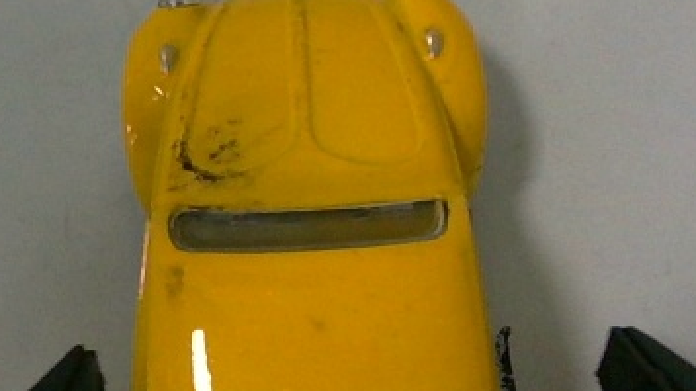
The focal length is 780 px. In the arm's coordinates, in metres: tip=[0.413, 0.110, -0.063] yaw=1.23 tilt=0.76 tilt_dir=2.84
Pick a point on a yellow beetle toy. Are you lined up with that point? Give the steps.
Yellow beetle toy: pixel (311, 268)
Where the gripper would land if lowered straight down: (315, 354)
Error right in the picture ~ -0.001 m
Error up in the picture ~ 0.008 m
Picture right, in the arm's axes = (cos(yaw), sin(yaw)) = (cos(1.23), sin(1.23)) = (0.334, 0.942)
Picture up, in the arm's axes = (-sin(yaw), cos(yaw)) = (-0.942, 0.334)
Move = error right * picture right + error up * picture up = -0.001 * (0.334, 0.942) + 0.008 * (-0.942, 0.334) = (-0.008, 0.002) m
New position = tip + move = (0.413, 0.110) + (-0.008, 0.002) = (0.405, 0.112) m
Distance to move = sqrt((-0.008)**2 + 0.002**2) = 0.008 m
Lined up (within 0.02 m)? 0.008 < 0.02, so yes
